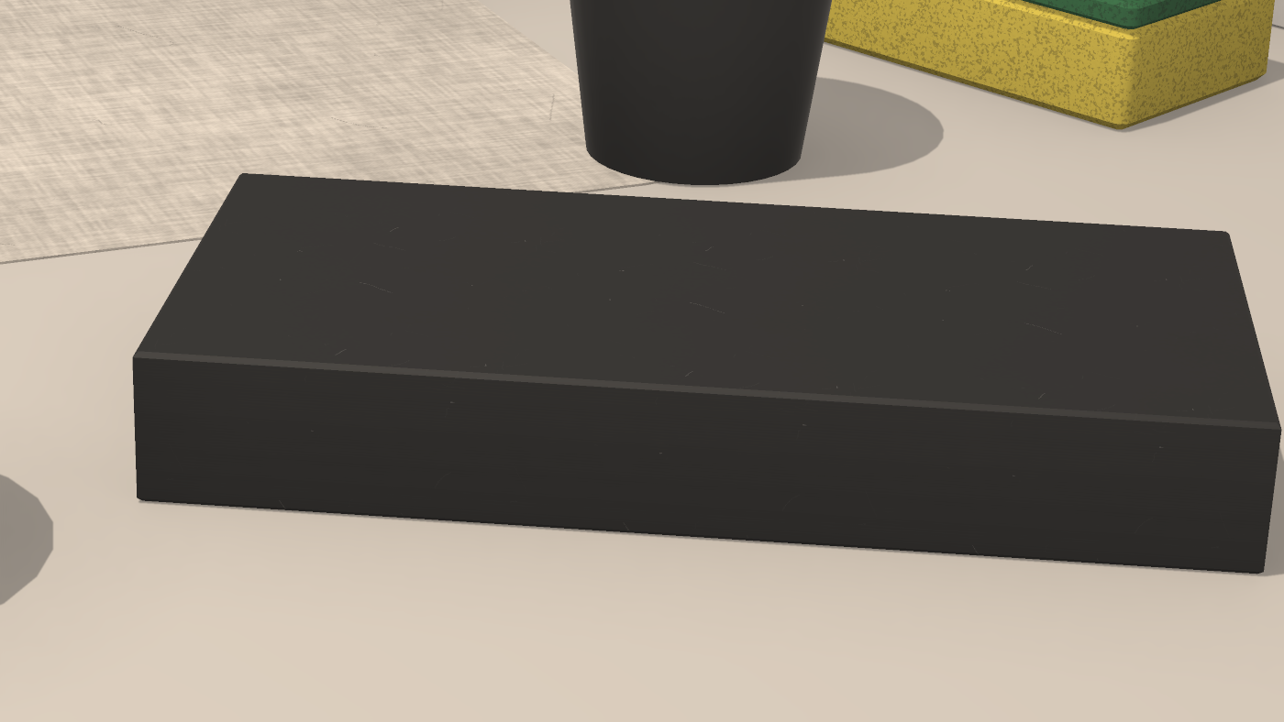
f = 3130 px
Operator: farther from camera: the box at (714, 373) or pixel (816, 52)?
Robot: Pixel (816, 52) lies farther out.
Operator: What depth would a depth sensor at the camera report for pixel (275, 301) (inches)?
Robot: Pixel (275, 301) sits about 20.5 inches away.
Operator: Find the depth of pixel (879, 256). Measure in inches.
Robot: The depth is 21.7 inches.
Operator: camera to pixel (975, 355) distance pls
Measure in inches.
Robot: I'd say 20.1 inches.
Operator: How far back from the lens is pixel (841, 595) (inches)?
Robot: 19.2 inches from the camera.
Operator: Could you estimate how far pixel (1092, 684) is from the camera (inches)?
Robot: About 18.3 inches from the camera.
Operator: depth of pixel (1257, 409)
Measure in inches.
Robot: It's 19.4 inches away.
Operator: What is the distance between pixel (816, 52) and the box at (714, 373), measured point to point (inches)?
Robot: About 6.9 inches, straight-line.
